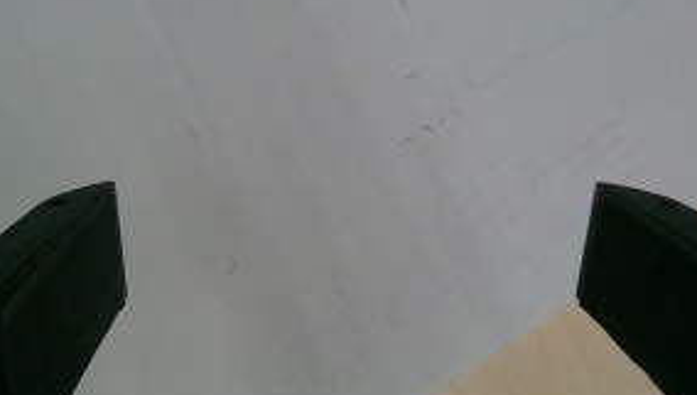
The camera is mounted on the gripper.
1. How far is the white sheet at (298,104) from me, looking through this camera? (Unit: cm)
25.3 cm
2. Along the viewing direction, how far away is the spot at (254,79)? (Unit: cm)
24.7 cm
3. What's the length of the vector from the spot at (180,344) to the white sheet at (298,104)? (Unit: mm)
123 mm
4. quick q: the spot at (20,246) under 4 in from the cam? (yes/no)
yes
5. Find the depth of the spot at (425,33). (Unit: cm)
27.2 cm
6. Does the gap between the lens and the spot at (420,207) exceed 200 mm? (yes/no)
yes
